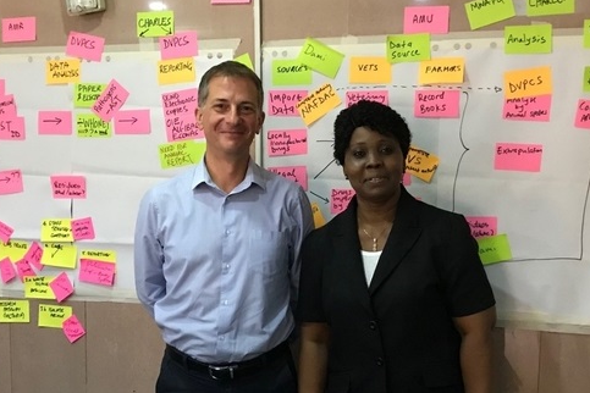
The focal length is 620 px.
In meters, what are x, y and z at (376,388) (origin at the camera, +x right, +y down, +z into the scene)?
(0.18, 0.43, 1.37)

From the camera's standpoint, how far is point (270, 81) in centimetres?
174

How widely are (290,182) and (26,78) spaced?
37.3 inches

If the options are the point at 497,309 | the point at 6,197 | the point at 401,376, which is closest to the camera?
the point at 401,376

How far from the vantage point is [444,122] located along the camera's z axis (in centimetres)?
163

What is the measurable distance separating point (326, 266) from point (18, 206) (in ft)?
3.60

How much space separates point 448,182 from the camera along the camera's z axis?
164cm

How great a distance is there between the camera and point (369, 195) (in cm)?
140

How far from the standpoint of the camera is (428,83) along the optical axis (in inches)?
64.5

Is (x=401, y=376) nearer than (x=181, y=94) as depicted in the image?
Yes

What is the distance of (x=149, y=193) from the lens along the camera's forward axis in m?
1.60

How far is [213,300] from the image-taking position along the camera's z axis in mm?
1505

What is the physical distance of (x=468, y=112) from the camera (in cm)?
162

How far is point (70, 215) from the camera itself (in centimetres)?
193

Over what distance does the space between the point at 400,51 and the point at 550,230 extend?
609 millimetres

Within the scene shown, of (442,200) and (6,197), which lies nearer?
(442,200)

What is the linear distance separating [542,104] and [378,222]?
54 cm

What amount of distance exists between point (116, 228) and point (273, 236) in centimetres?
61

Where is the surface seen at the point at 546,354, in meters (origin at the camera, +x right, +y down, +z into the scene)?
(0.66, 0.42, 1.60)

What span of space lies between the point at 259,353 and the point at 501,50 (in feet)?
3.23

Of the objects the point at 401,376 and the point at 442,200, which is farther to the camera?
the point at 442,200

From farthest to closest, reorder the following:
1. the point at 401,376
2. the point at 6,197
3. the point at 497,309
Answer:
the point at 6,197
the point at 497,309
the point at 401,376

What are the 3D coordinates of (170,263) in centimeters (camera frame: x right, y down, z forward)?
(-31, 17, 155)
